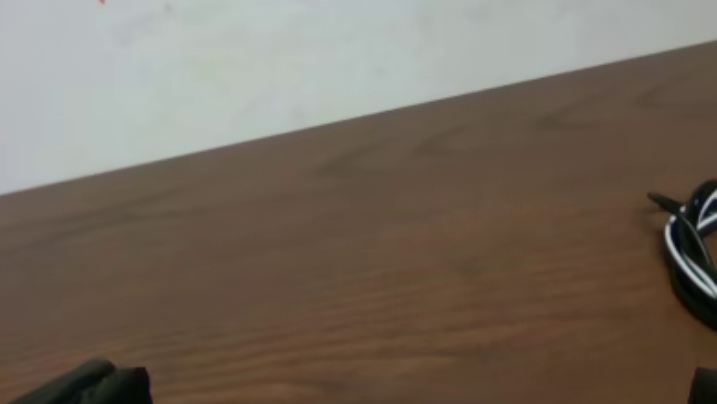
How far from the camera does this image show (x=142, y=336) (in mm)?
404

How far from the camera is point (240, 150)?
61.8cm

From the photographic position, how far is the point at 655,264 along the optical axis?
34.3 centimetres

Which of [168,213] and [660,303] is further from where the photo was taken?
[168,213]

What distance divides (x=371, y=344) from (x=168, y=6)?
385 mm

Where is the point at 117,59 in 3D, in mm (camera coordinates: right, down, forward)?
(-226, -135, 588)

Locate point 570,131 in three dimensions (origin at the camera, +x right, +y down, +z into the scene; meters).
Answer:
(0.185, -0.061, 0.503)

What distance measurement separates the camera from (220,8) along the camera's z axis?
0.567m

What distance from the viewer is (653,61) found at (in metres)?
0.587

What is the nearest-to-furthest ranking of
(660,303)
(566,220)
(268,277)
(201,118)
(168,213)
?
(660,303)
(566,220)
(268,277)
(168,213)
(201,118)

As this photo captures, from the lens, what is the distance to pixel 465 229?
16.47 inches

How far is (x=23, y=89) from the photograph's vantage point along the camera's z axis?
0.599m

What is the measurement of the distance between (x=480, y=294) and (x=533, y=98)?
0.923 ft

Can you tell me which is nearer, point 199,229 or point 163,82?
point 199,229

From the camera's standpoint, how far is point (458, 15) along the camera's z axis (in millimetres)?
578

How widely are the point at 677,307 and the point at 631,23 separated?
0.382 metres

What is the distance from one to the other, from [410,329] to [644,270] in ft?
0.472

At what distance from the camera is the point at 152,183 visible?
595mm

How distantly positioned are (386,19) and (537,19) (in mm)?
153

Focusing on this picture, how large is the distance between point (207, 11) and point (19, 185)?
0.892 feet

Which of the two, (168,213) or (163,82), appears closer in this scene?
(168,213)

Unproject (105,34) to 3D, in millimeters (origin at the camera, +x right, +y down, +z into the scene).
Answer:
(-232, -156, 576)

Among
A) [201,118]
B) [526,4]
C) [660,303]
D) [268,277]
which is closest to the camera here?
[660,303]
